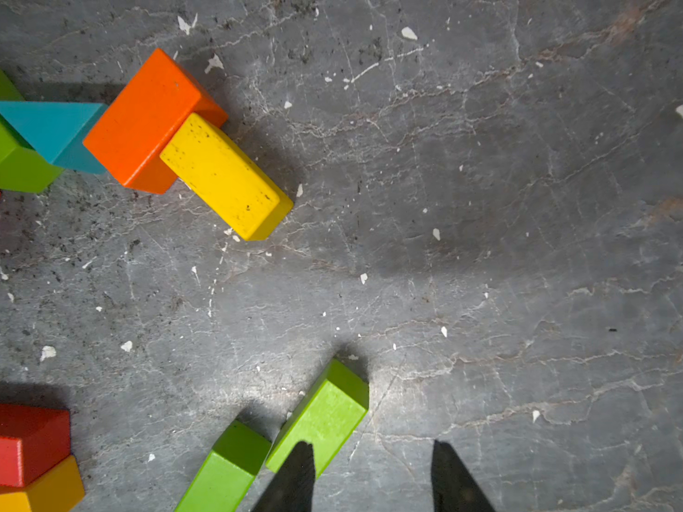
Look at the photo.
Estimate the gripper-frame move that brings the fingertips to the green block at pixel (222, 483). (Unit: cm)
Left by 9.0 centimetres, down by 8.7 centimetres, forward by 4.6 centimetres
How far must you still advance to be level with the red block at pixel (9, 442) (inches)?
About 2.1 inches
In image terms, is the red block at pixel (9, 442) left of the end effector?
Yes
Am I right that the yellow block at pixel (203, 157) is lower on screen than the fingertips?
No
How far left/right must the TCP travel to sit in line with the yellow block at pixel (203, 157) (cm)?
Left by 8.9 centimetres
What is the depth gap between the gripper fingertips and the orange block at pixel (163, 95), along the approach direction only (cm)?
About 10.9 centimetres
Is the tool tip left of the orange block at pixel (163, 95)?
No
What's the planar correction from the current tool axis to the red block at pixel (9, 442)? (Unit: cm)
Left by 21.1 centimetres, down by 6.9 centimetres
